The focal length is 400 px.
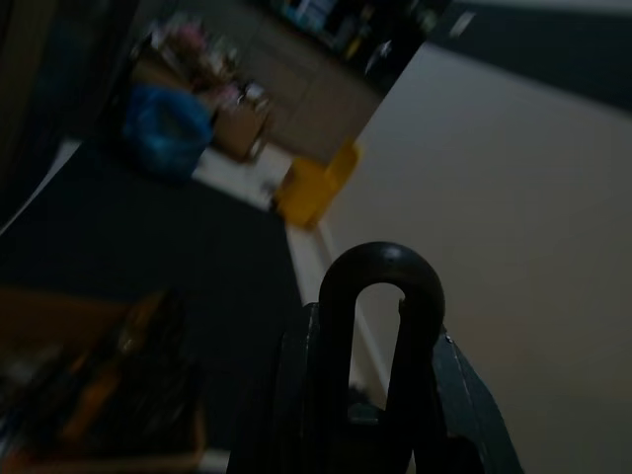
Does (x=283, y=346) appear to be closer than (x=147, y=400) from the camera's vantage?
Yes

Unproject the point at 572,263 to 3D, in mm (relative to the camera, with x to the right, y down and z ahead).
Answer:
(550, 62, 860)

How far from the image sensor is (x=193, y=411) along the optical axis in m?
0.663

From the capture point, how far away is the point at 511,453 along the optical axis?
0.219ft

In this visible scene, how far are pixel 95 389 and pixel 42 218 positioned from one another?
58.5 cm

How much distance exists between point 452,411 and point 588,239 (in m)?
0.958

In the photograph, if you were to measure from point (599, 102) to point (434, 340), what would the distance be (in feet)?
3.570

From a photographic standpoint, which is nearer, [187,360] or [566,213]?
[187,360]

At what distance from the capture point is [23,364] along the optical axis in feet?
2.171

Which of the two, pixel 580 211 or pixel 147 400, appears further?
pixel 580 211

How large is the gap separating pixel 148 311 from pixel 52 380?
17.7 cm

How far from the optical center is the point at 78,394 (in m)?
0.640

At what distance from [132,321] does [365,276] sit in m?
0.747

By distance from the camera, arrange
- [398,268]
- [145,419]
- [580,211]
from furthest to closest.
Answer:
[580,211]
[145,419]
[398,268]

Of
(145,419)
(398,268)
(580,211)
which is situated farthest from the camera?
(580,211)

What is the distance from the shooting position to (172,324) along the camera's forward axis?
0.720 m

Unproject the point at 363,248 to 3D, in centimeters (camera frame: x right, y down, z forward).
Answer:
(0.9, 0.3, 8.1)

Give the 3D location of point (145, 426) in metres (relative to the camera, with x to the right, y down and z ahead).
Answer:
(-0.260, 0.287, 0.593)

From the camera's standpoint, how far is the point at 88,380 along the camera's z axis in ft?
2.171

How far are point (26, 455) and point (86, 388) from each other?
11.0 cm

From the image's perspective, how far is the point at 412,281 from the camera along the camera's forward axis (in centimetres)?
7.6

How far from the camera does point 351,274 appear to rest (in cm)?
7.9

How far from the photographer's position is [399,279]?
7.7 cm
